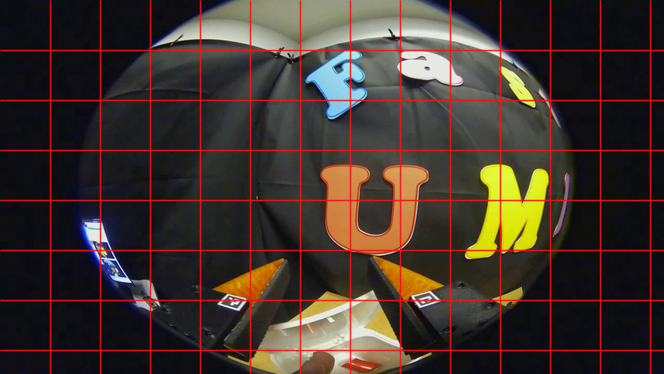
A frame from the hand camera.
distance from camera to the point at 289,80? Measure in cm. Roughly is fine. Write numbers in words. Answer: fifty-seven centimetres
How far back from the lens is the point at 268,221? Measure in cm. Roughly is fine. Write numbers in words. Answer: fifty-nine centimetres
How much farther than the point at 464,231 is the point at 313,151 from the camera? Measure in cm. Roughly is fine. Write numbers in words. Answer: twenty-one centimetres
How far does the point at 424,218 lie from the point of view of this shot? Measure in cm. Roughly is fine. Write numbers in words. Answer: thirty-eight centimetres
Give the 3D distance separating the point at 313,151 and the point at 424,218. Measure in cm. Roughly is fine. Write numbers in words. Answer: forty-one centimetres
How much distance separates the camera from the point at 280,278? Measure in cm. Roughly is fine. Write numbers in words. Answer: eleven centimetres
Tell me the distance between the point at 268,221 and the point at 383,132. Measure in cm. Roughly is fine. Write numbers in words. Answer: fifty-three centimetres
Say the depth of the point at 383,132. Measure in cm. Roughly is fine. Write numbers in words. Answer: forty-four centimetres
